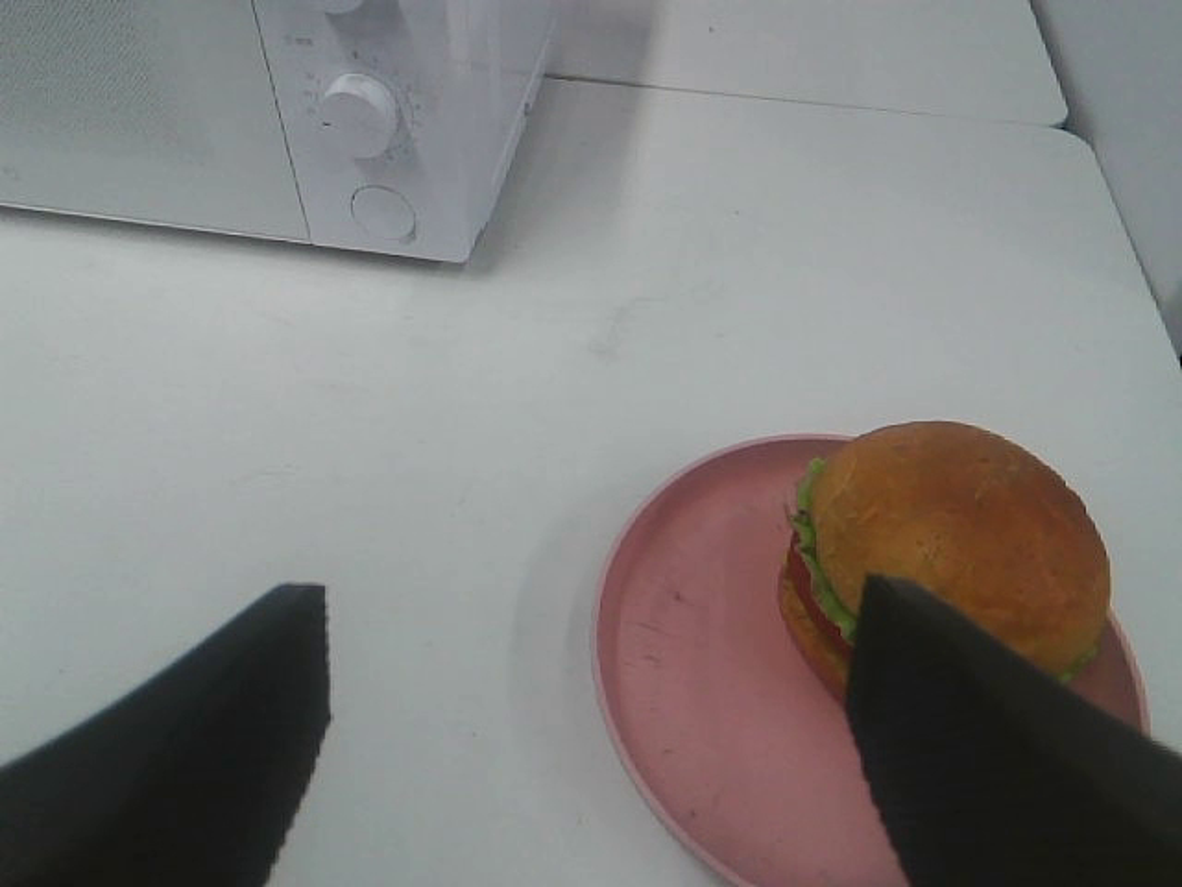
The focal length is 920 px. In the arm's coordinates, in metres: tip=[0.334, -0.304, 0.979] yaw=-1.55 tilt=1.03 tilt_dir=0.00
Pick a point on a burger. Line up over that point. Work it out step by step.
Burger: pixel (950, 555)
Where the gripper would land: below the picture
Error right in the picture: about 0.131 m
Error up in the picture: about 0.101 m
Picture right, in the arm's axes = (cos(yaw), sin(yaw)) = (cos(-1.55), sin(-1.55)) = (0.021, -1.000)
Picture up, in the arm's axes = (-sin(yaw), cos(yaw)) = (1.000, 0.021)
Move = error right * picture right + error up * picture up = 0.131 * (0.021, -1.000) + 0.101 * (1.000, 0.021) = (0.104, -0.129) m
Goal = tip + move = (0.334, -0.304) + (0.104, -0.129) = (0.438, -0.433) m
Length of the move = sqrt(0.104^2 + (-0.129)^2) = 0.166 m
Lined up already (within 0.02 m)? 0.166 >= 0.02, so no
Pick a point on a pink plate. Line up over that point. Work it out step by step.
Pink plate: pixel (702, 668)
Where the gripper would land: below the picture
Error right in the picture: about 0.061 m
Error up in the picture: about 0.100 m
Picture right, in the arm's axes = (cos(yaw), sin(yaw)) = (cos(-1.55), sin(-1.55)) = (0.021, -1.000)
Picture up, in the arm's axes = (-sin(yaw), cos(yaw)) = (1.000, 0.021)
Move = error right * picture right + error up * picture up = 0.061 * (0.021, -1.000) + 0.100 * (1.000, 0.021) = (0.101, -0.059) m
Goal = tip + move = (0.334, -0.304) + (0.101, -0.059) = (0.435, -0.363) m
Length of the move = sqrt(0.101^2 + (-0.059)^2) = 0.117 m
Lined up already (within 0.02 m)? 0.117 >= 0.02, so no
